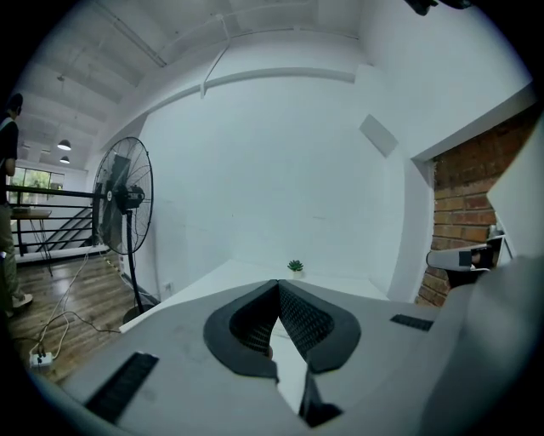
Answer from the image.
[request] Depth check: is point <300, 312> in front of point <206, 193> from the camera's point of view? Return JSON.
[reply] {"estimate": true}
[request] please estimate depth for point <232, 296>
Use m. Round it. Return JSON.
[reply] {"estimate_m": 0.07}
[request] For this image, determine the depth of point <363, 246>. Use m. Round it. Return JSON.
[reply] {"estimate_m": 0.59}
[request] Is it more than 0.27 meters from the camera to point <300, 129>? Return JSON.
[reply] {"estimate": true}
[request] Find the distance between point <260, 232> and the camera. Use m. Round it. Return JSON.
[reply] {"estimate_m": 0.68}
